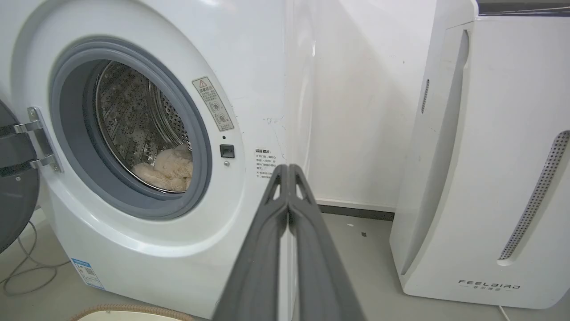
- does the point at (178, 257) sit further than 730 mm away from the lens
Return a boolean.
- False
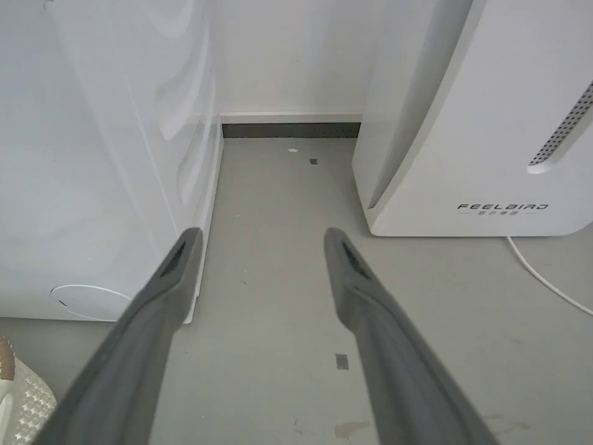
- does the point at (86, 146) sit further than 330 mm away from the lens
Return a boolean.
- False
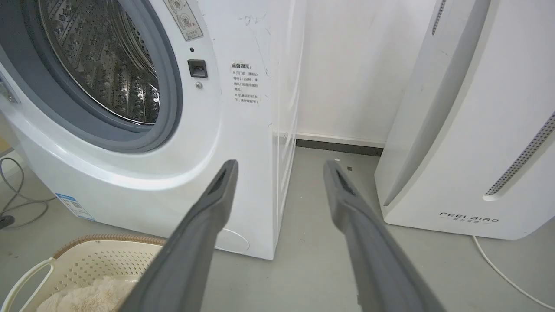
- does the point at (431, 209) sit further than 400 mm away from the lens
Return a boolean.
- True
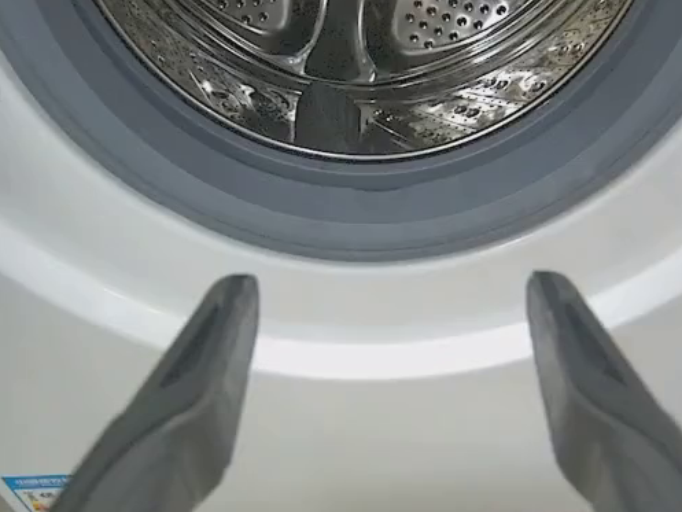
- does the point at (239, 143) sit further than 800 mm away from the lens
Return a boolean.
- False
